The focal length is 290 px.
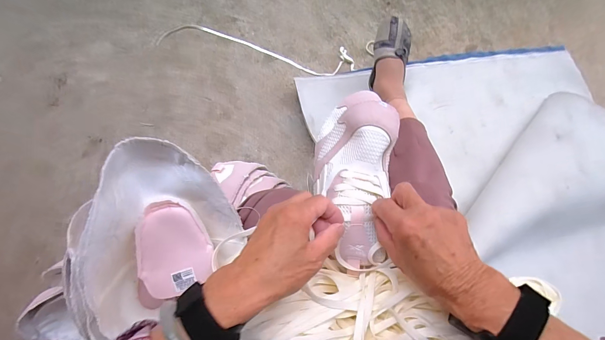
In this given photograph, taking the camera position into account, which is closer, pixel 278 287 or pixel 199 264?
pixel 278 287

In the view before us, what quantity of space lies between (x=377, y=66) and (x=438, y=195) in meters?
0.41

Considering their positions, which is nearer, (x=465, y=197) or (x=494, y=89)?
(x=465, y=197)

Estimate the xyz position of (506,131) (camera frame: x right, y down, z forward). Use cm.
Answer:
(50.7, -9.5, 72.4)

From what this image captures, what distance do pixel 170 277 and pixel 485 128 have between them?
774 mm

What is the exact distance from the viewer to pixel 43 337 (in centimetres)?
40.9

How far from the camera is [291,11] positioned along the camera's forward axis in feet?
2.88

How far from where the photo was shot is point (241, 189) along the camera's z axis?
539 millimetres

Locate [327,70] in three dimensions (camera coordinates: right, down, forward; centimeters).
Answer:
(7.1, -28.0, 81.9)

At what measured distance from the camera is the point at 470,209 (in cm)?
67.2

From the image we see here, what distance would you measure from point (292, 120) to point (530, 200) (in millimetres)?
577

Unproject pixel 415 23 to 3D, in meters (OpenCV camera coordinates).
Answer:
(0.332, -0.429, 0.853)

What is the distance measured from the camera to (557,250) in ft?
2.11

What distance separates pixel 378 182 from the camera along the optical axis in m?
0.36

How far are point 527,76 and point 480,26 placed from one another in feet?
0.64

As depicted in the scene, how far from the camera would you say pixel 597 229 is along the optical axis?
668 mm

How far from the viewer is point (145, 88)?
2.706 feet

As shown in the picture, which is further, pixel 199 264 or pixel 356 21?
pixel 356 21

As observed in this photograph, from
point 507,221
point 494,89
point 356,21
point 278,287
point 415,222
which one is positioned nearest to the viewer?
point 278,287

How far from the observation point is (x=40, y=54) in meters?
0.88

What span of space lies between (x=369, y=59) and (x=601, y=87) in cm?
63.9

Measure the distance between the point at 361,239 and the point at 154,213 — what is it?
23.7cm

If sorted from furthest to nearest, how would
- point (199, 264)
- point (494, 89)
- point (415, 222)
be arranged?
point (494, 89), point (199, 264), point (415, 222)
